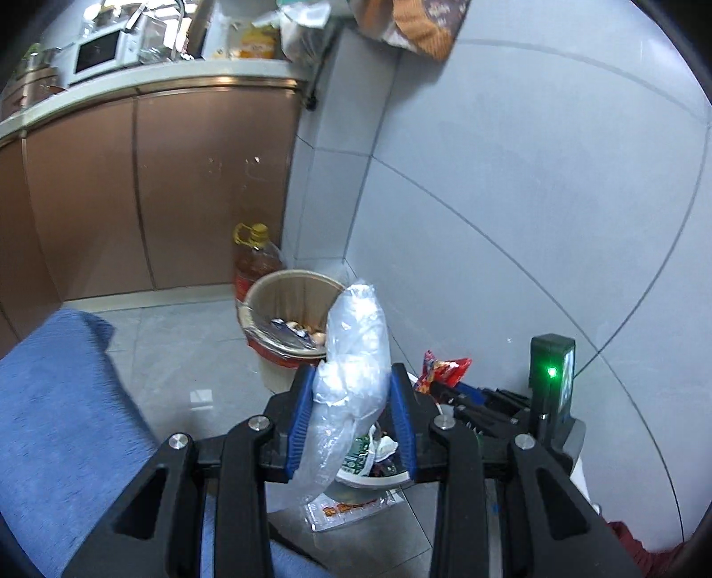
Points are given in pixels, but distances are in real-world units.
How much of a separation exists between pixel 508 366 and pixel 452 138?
35.8cm

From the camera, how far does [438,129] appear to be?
0.387 metres

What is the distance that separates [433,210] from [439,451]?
0.433m

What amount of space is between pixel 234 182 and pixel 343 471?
73.9cm

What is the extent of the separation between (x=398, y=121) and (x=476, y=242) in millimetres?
320

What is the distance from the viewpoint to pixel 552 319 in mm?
261

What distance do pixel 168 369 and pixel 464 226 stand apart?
854 mm

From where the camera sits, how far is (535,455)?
0.176ft

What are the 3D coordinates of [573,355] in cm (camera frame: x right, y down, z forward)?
(18.0, 4.6, 16.5)

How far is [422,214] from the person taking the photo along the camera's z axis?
46.3 cm

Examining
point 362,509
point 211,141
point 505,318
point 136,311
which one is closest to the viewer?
point 505,318

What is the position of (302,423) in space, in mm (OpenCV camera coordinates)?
(-17, 43, 86)

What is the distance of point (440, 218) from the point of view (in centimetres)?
42.4

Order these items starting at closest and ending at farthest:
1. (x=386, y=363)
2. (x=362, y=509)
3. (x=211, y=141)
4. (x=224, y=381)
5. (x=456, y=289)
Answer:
(x=386, y=363)
(x=456, y=289)
(x=362, y=509)
(x=211, y=141)
(x=224, y=381)

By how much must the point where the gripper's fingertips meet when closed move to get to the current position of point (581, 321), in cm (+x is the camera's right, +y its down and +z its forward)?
(25.5, -1.0, 9.3)

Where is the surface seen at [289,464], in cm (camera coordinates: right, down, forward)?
(-1.7, 4.6, 6.4)

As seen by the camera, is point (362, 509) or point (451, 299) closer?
point (451, 299)

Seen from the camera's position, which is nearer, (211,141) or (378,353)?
(378,353)

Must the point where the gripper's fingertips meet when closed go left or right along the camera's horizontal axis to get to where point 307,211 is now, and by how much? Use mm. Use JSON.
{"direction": "left", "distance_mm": 109}

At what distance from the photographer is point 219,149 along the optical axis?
58.8cm

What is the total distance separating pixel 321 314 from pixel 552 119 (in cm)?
71.1

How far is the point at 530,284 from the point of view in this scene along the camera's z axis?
28.7cm

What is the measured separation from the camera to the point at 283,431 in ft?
0.239

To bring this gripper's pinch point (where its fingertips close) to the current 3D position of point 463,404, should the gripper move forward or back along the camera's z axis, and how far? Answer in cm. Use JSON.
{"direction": "forward", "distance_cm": 9.1}

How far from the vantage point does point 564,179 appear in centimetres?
21.9

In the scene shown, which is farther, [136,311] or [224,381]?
[136,311]

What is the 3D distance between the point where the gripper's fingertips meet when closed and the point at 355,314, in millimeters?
28
